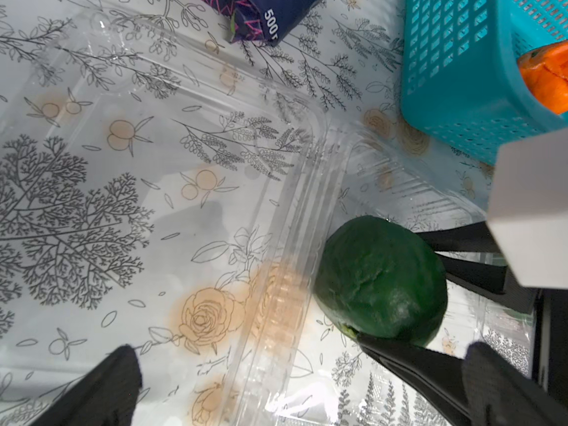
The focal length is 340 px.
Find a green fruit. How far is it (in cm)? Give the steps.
Pixel: (380, 287)
Endpoints: (319, 265), (446, 299)
Size in the image = sqrt((446 - 319)^2 + (299 - 265)^2) = 131 px
Physical size ≈ 6.5 cm
Depth = focal length * physical size / size in the image = 340 * 6.5 / 131 = 16.9 cm
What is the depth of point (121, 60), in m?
0.173
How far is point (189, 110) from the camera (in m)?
0.187
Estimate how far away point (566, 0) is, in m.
0.383
